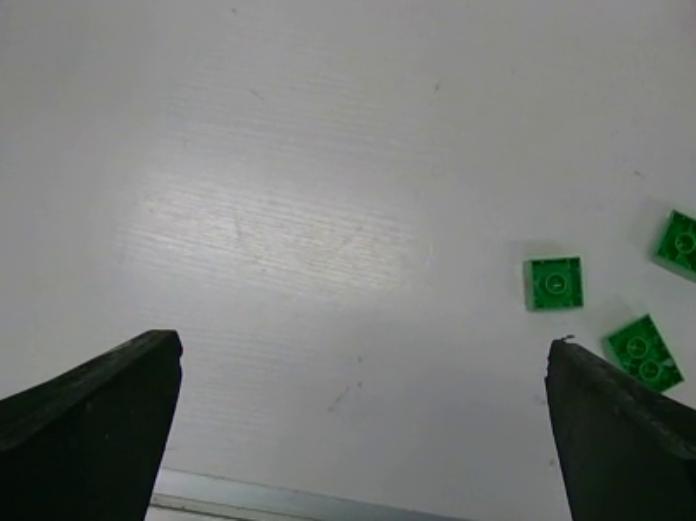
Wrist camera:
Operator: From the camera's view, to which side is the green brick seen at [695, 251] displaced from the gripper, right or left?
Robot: Right
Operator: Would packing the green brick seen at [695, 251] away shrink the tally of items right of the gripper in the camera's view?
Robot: Yes
